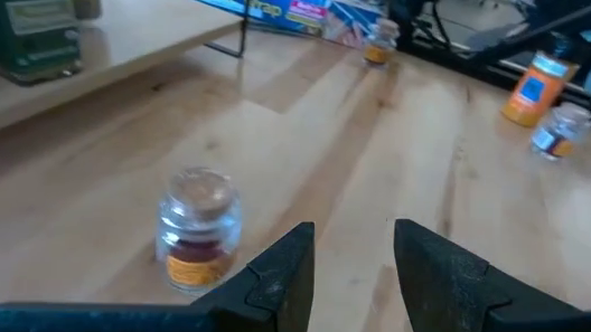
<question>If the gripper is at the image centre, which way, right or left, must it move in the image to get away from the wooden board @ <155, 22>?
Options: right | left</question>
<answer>right</answer>
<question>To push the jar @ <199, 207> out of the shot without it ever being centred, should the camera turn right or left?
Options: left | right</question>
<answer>right</answer>
